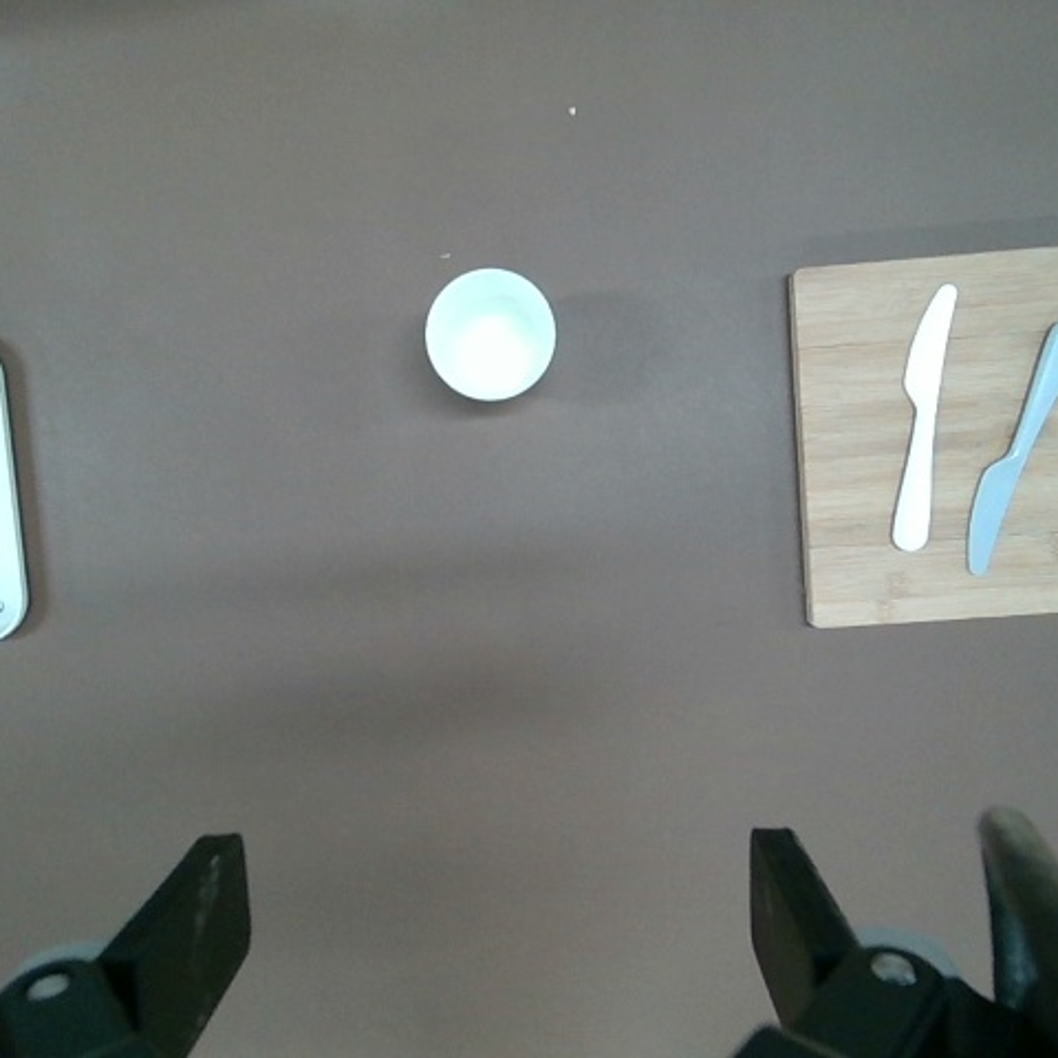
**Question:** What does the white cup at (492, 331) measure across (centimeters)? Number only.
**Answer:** 7.9

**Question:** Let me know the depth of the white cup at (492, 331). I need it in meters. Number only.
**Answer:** 0.545

